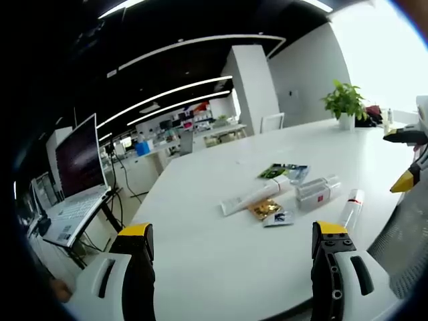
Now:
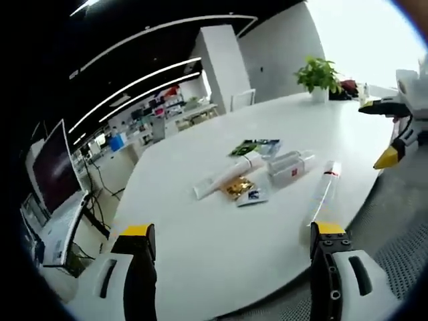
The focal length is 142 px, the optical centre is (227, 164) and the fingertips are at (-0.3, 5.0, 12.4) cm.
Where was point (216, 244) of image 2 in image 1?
[238, 260]
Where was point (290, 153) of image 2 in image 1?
[317, 180]
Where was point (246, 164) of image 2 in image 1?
[275, 188]
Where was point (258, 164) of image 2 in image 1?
[286, 188]
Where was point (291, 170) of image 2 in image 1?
[317, 196]
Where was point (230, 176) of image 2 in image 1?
[258, 198]
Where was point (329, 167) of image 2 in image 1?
[353, 195]
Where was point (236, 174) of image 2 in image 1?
[264, 196]
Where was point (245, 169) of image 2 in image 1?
[274, 192]
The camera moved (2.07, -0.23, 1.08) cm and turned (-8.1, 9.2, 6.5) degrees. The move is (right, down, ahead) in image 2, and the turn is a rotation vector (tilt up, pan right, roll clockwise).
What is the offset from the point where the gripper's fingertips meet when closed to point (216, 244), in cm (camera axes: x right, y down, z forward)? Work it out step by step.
Same point in image 1: (238, 260)
Lens distortion: too large to triangulate
Depth ≈ 20.9 cm
Right of the camera ≈ -1.9 cm
Down from the camera ≈ 13.4 cm
From the fingertips = (right, down, depth) - fingertips = (-1.9, 13.4, 20.9) - (-0.3, 5.0, 12.4) = (-1.6, 8.4, 8.5) cm
Between the fingers? no
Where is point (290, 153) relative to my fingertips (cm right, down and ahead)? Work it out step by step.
Same point in image 1: (317, 180)
Lens distortion: too large to triangulate
Depth ≈ 32.0 cm
Right of the camera ≈ 15.2 cm
Down from the camera ≈ -2.6 cm
From the fingertips = (right, down, depth) - fingertips = (15.2, -2.6, 32.0) - (-0.3, 5.0, 12.4) = (15.5, -7.6, 19.6) cm
Between the fingers? no
